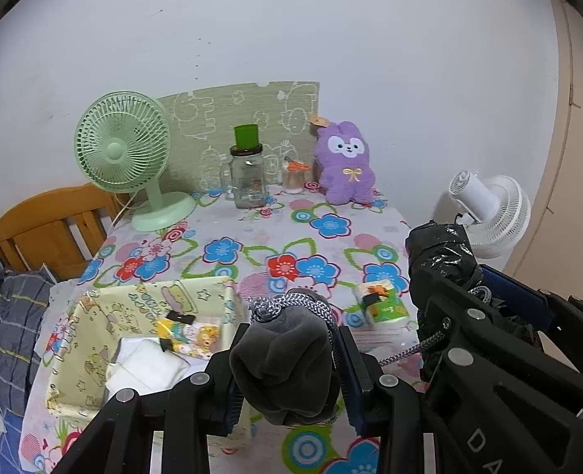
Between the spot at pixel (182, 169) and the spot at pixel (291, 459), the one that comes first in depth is the spot at pixel (291, 459).
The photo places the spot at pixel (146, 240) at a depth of 0.488 meters.
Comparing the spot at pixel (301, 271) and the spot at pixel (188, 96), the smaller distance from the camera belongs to the spot at pixel (301, 271).
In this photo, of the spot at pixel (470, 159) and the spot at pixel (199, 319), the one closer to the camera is the spot at pixel (199, 319).
